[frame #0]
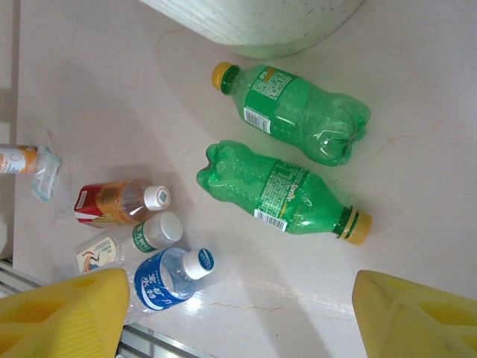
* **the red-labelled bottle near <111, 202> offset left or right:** Left by 16 cm.
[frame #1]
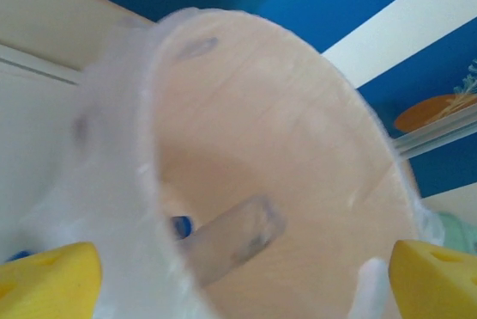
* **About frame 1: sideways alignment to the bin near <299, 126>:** Right by 6 cm.
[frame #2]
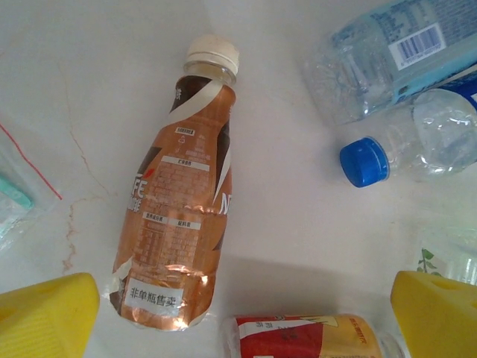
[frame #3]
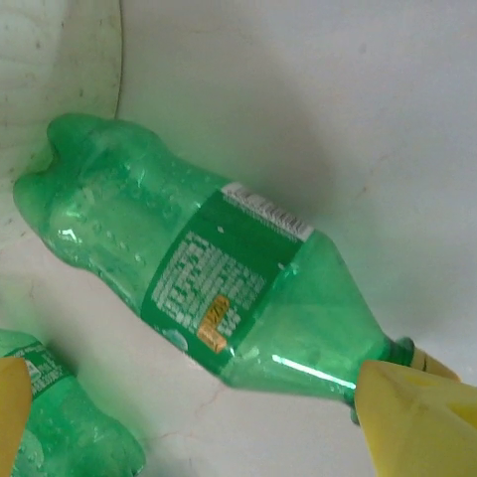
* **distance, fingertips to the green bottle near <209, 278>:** 3 cm.
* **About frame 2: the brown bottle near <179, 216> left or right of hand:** Left.
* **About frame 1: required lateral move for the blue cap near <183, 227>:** Left.
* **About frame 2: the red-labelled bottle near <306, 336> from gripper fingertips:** 11 cm.
